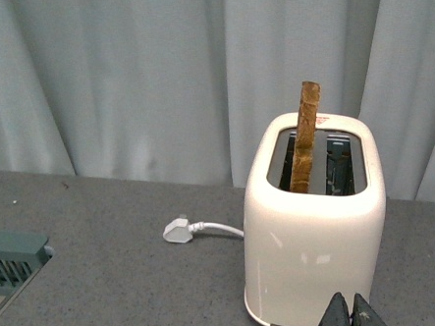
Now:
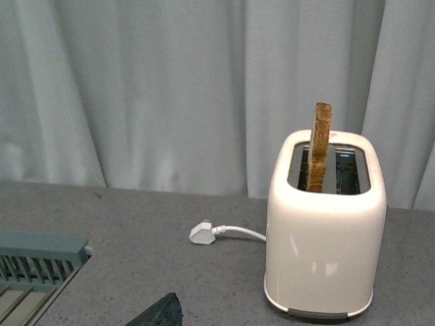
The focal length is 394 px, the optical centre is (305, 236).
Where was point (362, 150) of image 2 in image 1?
[359, 137]
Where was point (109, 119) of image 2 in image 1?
[74, 99]
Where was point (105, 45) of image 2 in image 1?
[62, 12]
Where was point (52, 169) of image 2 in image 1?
[14, 155]
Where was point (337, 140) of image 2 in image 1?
[329, 125]
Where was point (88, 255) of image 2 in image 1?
[49, 256]
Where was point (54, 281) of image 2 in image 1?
[13, 283]
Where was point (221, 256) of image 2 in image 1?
[198, 257]
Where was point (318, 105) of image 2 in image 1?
[304, 85]
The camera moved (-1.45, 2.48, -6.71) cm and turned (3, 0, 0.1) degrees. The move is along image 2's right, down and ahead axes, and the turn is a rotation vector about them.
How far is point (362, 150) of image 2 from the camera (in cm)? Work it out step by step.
In image 1: (359, 137)
Lens distortion: small
Corrected for the turn = (359, 137) rotated by (-3, 0, -0.1) degrees = (358, 159)
Disparity in y = 159 − 150 = 9 px, too small to triangulate
Estimated depth ≈ 49.5 cm
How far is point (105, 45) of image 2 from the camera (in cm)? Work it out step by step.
In image 1: (62, 12)
Lens distortion: small
Corrected for the turn = (62, 12) rotated by (-3, 0, -0.1) degrees = (68, 39)
Disparity in x = 68 − 105 = -37 px
Pixels from centre = 68 − 305 = -237 px
Depth = (focal length × move right − pixels from centre × move ahead) ÷ disparity = (394 × (-1.45) − (-237) × (-6.71)) ÷ (-37) = (-571.3 − 1590.27) ÷ (-37) = -2161.57 ÷ (-37) = 58.4 cm
